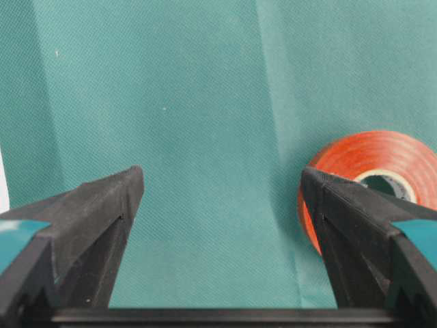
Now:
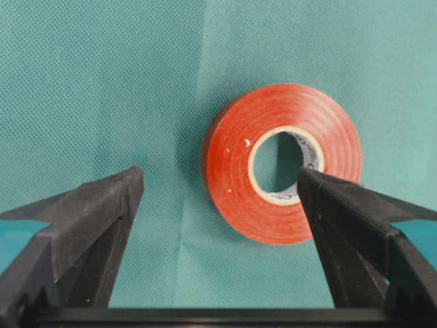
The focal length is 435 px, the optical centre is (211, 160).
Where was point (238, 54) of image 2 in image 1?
[313, 114]
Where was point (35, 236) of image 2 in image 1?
on the gripper
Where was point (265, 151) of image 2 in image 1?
hidden
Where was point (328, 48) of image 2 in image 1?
[397, 85]
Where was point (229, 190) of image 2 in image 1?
hidden
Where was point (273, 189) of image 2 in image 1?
hidden
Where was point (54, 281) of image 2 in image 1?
on the gripper
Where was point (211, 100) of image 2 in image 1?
[298, 161]
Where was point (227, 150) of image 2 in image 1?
hidden
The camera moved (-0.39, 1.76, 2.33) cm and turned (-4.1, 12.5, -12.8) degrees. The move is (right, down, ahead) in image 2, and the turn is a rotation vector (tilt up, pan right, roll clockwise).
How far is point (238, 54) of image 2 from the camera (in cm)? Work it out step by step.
In image 1: (313, 114)
Lens distortion: small
Without the rotation = (313, 114) rotated by (4.1, -12.5, 12.8) degrees = (228, 97)
Parallax in y = 97 - 54 = 43 px
Pixels from centre = 97 - 160 = -63 px
Depth = (focal length × move down - pixels from centre × move ahead) / parallax = (435 × 1.76 - (-63) × 2.33) / 43 = (765.6 - (-146.79)) / 43 = 912.39 / 43 = 21.2 cm
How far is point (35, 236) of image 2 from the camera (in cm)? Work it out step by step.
In image 1: it moves with the camera, so can't triangulate
Estimated depth ≈ 9.4 cm
